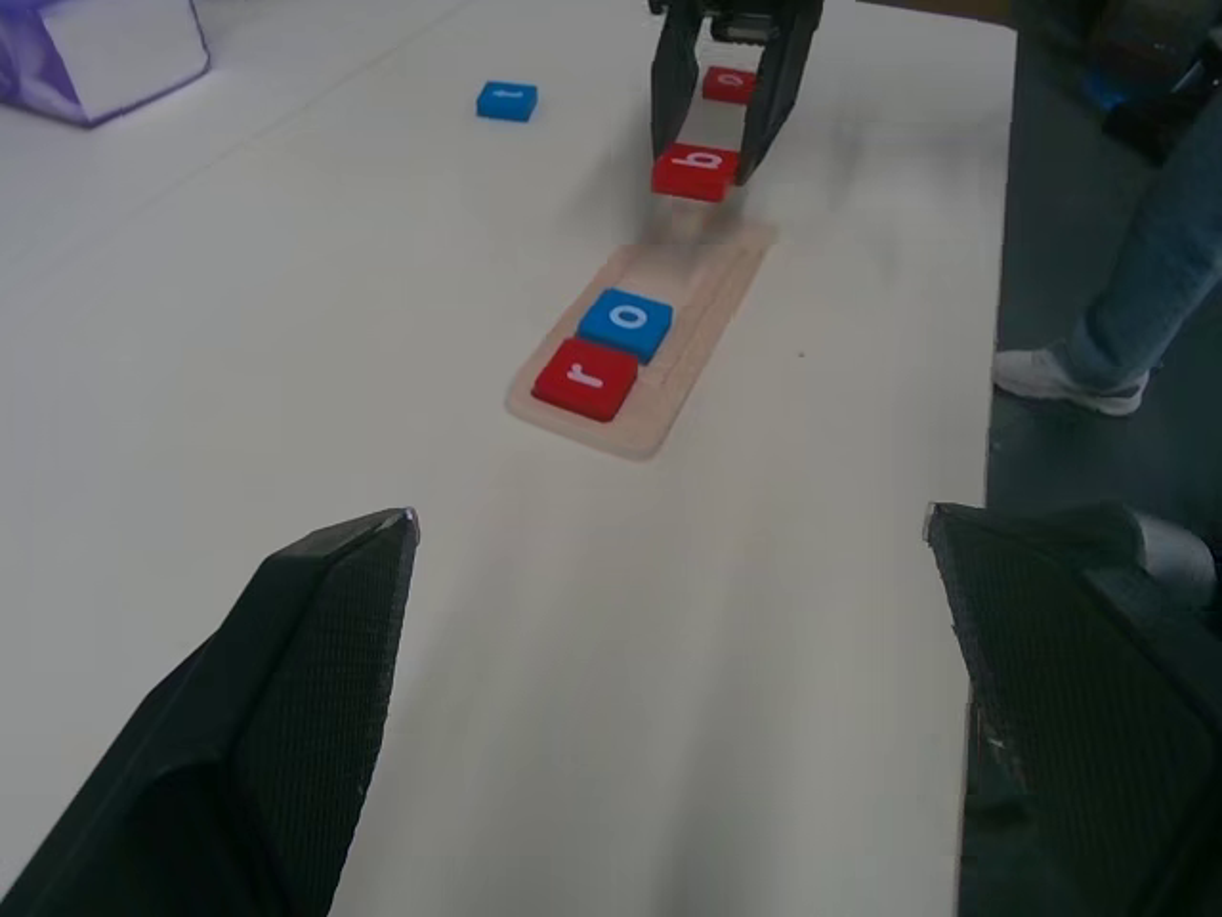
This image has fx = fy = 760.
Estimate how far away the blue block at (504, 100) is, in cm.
46.4
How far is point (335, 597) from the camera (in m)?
0.075
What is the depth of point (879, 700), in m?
0.216
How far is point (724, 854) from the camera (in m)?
0.186
